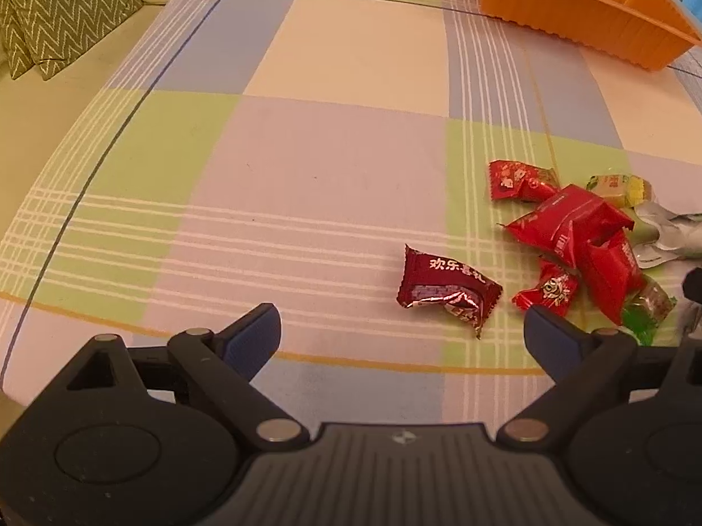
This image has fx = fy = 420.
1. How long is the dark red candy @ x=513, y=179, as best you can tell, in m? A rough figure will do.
0.04 m
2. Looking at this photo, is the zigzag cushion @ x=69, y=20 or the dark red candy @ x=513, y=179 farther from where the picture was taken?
the zigzag cushion
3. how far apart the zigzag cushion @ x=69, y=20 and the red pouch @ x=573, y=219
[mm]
1124 mm
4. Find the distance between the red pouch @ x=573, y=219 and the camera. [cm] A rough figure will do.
20 cm
